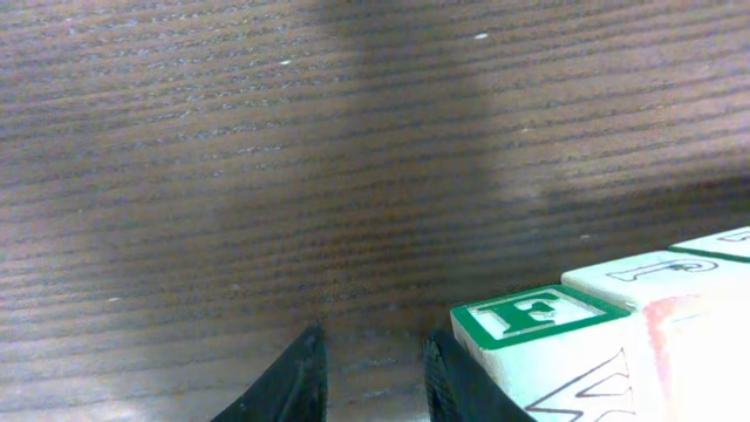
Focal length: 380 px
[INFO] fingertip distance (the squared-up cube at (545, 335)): 4.2 cm
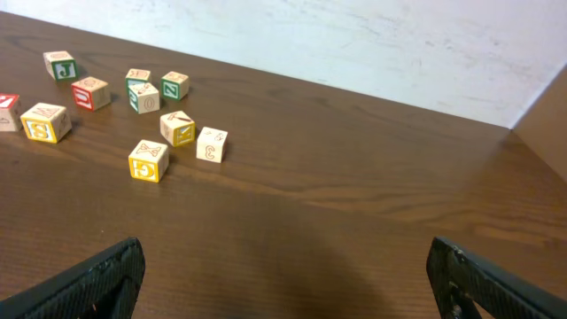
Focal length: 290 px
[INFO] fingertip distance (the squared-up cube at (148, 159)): 24.0 cm
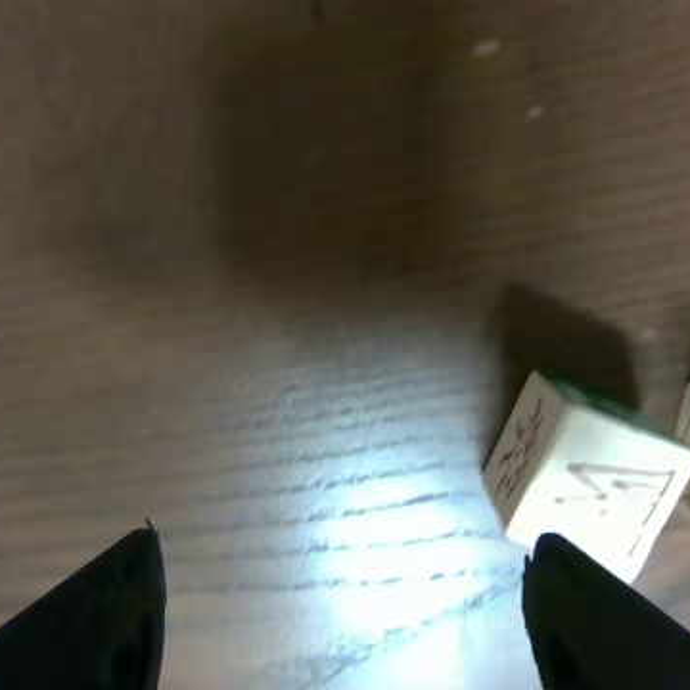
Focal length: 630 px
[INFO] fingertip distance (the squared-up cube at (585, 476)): 5.6 cm
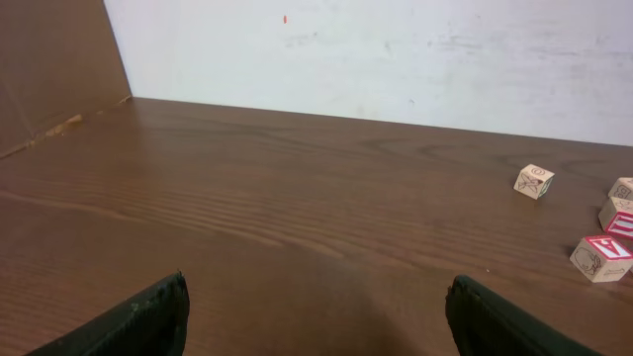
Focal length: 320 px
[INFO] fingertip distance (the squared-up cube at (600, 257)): 31.8 cm
